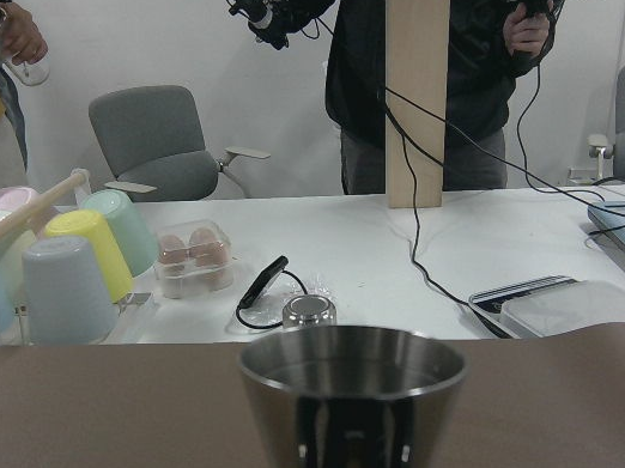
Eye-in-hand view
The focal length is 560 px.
Compare the depth of the point at (x=468, y=419) and the point at (x=0, y=326); which is closer to the camera?
Answer: point at (x=468, y=419)
Looking at this photo, is the point at (x=305, y=448) or the point at (x=607, y=165) farther from where the picture was taken?
Answer: point at (x=607, y=165)
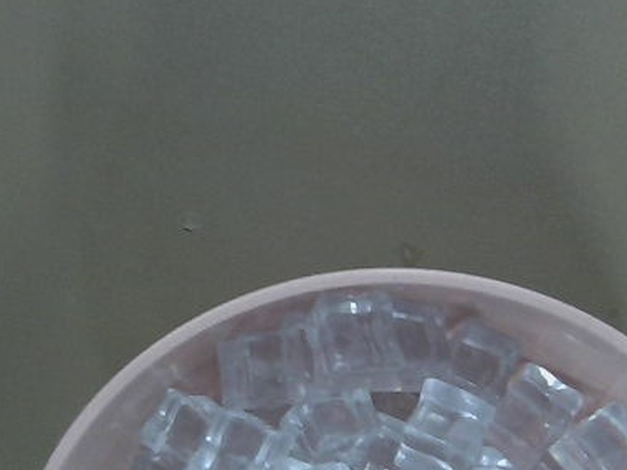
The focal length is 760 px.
Compare the depth of the point at (x=278, y=323) and the point at (x=617, y=139); which is closer to the camera?
Answer: point at (x=278, y=323)
Looking at this photo, is the point at (x=394, y=398) or the point at (x=22, y=414) farther from where the picture was taken?
Answer: point at (x=22, y=414)
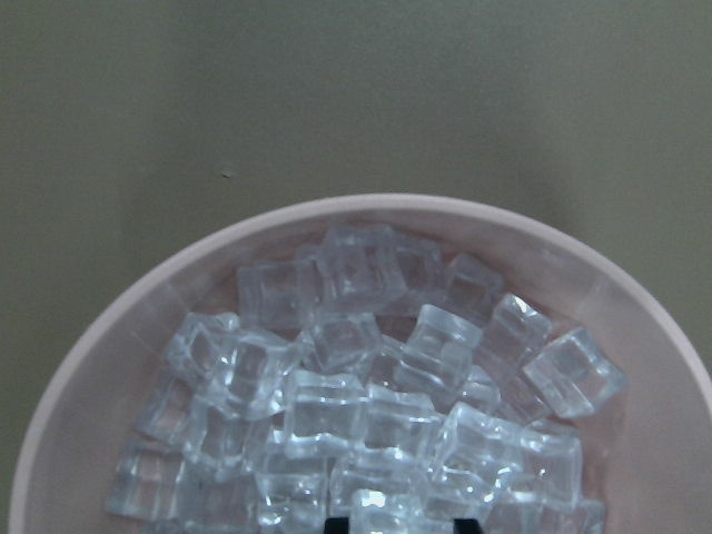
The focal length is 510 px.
Compare the depth of the point at (x=591, y=255) and the point at (x=138, y=189); which is closer to the camera?
Answer: point at (x=591, y=255)
Looking at this photo, is the point at (x=106, y=318) or the point at (x=213, y=227) farther from where the picture was taken?
Answer: point at (x=213, y=227)
